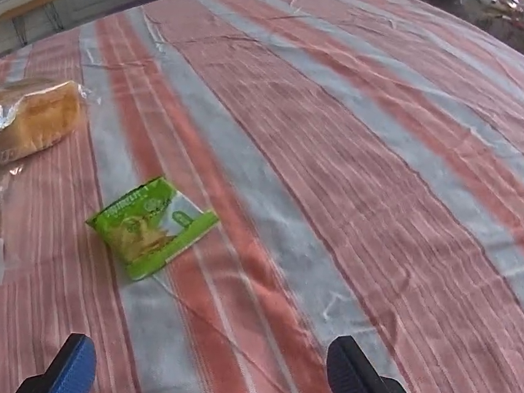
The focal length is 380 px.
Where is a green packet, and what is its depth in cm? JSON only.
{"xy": [152, 227], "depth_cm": 21.0}
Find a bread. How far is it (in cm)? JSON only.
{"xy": [27, 120], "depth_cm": 26.1}
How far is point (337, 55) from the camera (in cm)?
33.7
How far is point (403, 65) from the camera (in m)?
0.31
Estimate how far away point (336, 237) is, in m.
0.20
